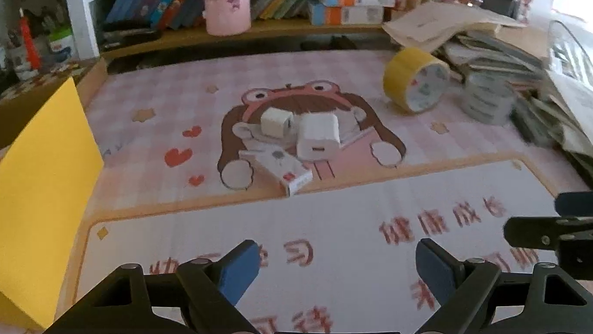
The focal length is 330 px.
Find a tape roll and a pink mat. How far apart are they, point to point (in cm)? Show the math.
Tape roll: at (415, 79), depth ≈ 40.3 cm
Pink mat: at (164, 110), depth ≈ 40.1 cm
Difference across the image ≈ 34.5 cm
Depth difference = 40.3 − 40.1 = 0.2 cm
Total distance = √(difference across the image² + depth difference²) = √(34.5² + 0.2²) = 34.5 cm
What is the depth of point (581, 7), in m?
0.94
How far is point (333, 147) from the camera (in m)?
0.33
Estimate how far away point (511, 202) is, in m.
0.31
